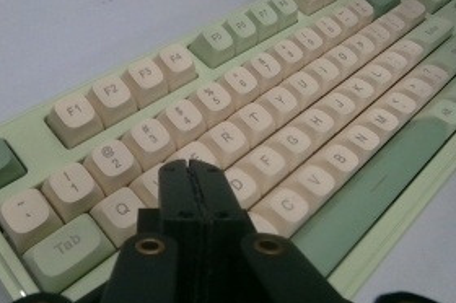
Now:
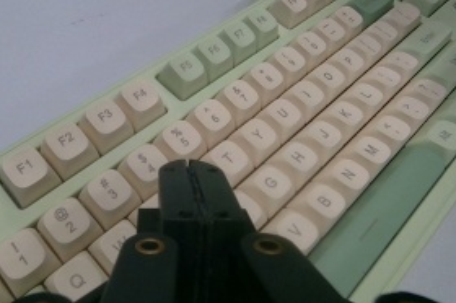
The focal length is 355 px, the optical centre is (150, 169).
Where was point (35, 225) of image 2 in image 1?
[82, 161]
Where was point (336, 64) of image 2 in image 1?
[350, 46]
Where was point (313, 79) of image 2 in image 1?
[330, 57]
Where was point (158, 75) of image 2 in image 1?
[190, 45]
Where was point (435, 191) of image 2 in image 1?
[437, 158]
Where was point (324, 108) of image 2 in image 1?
[340, 83]
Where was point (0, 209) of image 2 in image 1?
[49, 147]
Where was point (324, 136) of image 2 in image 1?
[340, 105]
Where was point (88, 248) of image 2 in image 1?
[130, 184]
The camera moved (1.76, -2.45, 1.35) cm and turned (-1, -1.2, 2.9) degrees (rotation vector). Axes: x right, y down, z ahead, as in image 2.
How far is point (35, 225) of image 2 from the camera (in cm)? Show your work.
Match in image 1: (82, 161)
Lens distortion: small
Corrected for the turn = (82, 161) rotated by (1, 1.2, -2.9) degrees = (89, 158)
Shift in y = 158 - 225 = -67 px
Pixels from centre = 158 - 169 = -11 px
Depth = (focal length * move down - pixels from centre * move ahead) / shift = (355 * (-2.45) - (-11) * 1.35) / (-67) = (-869.75 - (-14.85)) / (-67) = -854.9 / (-67) = 12.8 cm
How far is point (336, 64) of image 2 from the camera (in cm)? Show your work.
Match in image 1: (350, 46)
Lens distortion: small
Corrected for the turn = (350, 46) rotated by (1, 1.2, -2.9) degrees = (354, 27)
Shift in y = 27 - 64 = -37 px
Pixels from centre = 27 - 169 = -142 px
Depth = (focal length * move down - pixels from centre * move ahead) / shift = (355 * (-2.45) - (-142) * 1.35) / (-37) = (-869.75 - (-191.7)) / (-37) = -678.05 / (-37) = 18.3 cm
